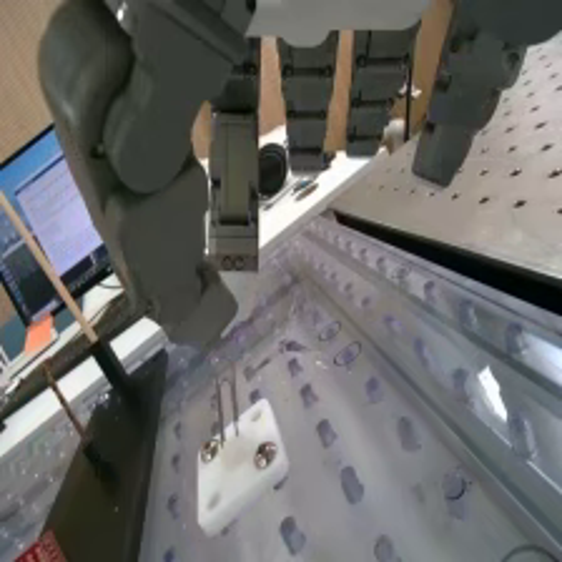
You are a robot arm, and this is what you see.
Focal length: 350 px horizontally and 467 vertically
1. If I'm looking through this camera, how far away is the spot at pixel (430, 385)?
5.3 in, roughly.
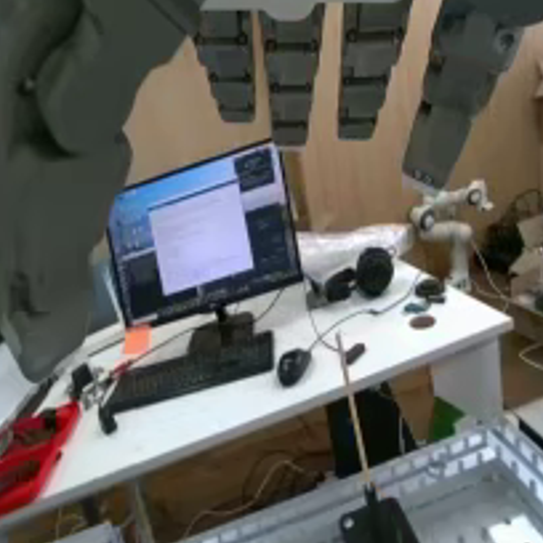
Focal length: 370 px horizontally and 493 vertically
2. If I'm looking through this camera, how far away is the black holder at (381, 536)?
15.1 in, roughly.
